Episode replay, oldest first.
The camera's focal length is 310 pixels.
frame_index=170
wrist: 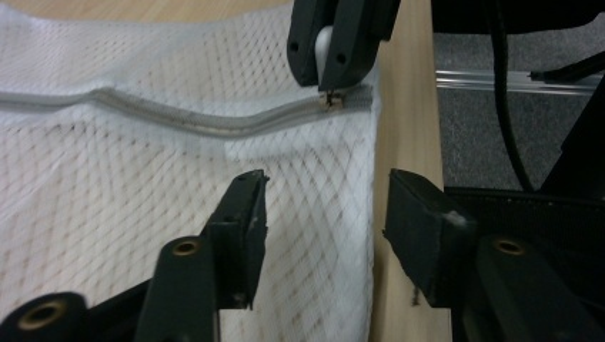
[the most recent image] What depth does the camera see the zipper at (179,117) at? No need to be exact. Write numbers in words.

Sixteen centimetres.

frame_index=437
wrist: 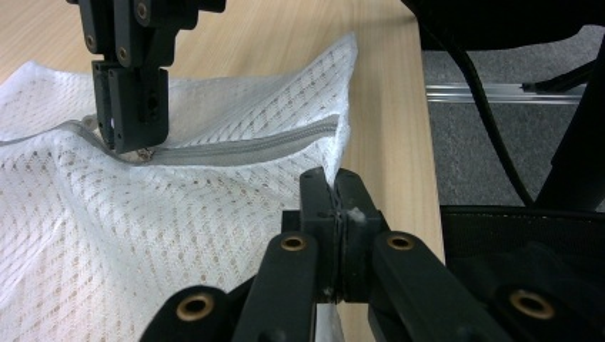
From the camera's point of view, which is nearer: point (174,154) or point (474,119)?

Point (174,154).

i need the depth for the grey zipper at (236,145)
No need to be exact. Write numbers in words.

Seventeen centimetres.

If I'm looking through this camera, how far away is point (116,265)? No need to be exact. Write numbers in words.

Fourteen centimetres.

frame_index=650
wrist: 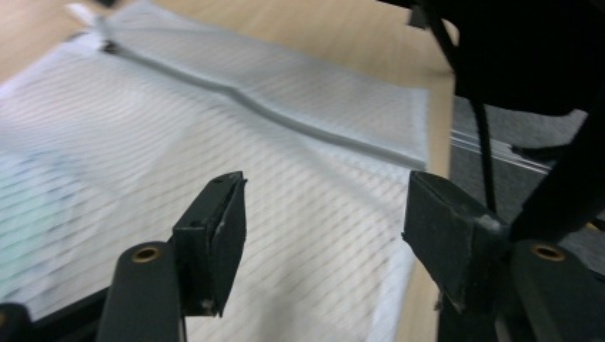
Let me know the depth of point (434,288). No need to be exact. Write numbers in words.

Sixteen centimetres.

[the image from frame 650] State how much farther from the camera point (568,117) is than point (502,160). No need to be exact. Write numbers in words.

Twenty centimetres.

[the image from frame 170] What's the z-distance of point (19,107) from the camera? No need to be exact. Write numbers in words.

Seventeen centimetres.

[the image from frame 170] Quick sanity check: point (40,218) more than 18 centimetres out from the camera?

No.

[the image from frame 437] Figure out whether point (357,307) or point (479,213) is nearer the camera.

Point (357,307).

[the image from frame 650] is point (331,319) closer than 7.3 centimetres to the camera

No.

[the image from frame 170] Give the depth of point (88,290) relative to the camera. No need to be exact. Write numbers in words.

Eleven centimetres.

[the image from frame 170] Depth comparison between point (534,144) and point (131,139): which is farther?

Point (534,144).

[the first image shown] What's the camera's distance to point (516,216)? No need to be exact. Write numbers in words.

Twenty-five centimetres.

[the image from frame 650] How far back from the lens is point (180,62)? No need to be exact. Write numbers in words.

Twenty-five centimetres.

